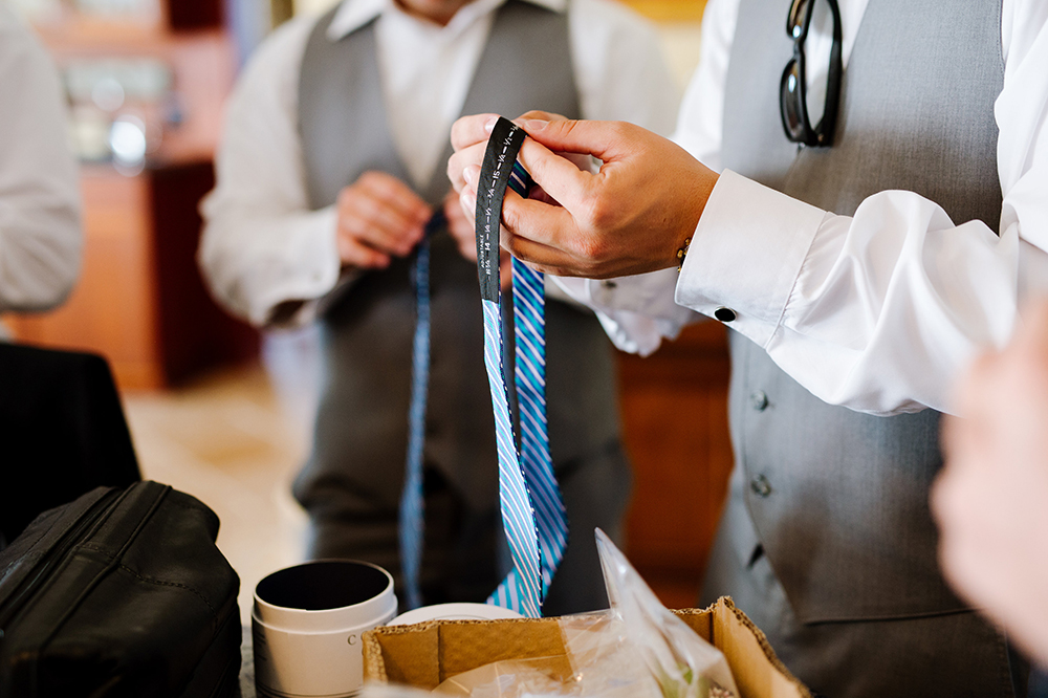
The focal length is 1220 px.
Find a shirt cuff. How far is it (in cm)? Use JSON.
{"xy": [747, 256], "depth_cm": 67.6}
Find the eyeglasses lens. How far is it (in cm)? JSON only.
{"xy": [791, 100], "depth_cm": 79.4}
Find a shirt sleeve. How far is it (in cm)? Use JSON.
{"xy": [266, 197], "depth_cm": 121.1}
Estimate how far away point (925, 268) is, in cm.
64.4
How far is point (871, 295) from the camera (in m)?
0.65
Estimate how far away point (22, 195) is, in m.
1.08
